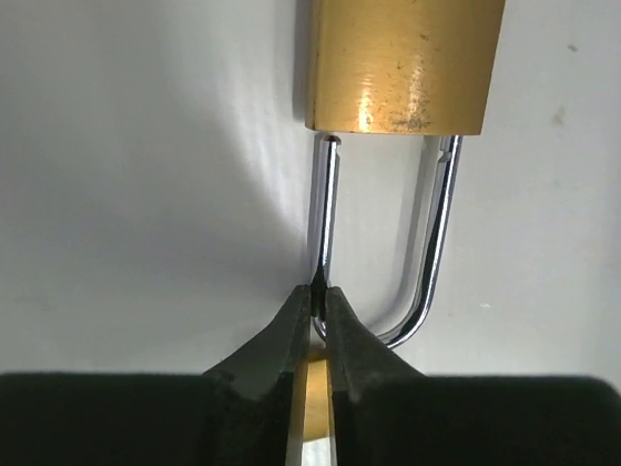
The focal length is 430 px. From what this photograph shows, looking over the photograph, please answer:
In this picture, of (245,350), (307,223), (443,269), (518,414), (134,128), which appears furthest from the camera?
(443,269)

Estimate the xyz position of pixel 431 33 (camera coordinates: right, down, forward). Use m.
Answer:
(0.032, -0.052, 0.111)

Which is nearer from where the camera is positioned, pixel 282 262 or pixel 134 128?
pixel 134 128

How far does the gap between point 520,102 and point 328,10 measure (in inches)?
3.23

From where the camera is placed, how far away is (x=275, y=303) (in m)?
0.15

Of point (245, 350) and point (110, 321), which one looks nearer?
point (245, 350)

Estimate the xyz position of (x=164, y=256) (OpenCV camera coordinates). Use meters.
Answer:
(-0.044, 0.007, 0.131)

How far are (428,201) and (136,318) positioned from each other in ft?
0.34

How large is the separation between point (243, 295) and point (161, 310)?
0.03 meters

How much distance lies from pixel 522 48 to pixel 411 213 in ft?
0.22

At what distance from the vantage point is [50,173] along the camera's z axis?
11.4 centimetres

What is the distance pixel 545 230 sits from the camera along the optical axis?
176 mm

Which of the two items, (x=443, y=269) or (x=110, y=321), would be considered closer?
(x=110, y=321)

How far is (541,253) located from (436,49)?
110 mm

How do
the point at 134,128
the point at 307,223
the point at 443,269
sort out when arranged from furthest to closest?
the point at 443,269 > the point at 307,223 > the point at 134,128

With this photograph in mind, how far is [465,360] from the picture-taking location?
0.19m

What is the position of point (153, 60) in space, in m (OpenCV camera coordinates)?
(-0.040, -0.044, 0.112)

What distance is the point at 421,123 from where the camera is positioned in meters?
0.12

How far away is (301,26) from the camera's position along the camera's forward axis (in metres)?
0.12

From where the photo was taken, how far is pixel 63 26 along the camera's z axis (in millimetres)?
104

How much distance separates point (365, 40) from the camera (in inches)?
4.31

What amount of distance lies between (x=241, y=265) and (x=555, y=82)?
0.13 m

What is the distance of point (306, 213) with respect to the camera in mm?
140
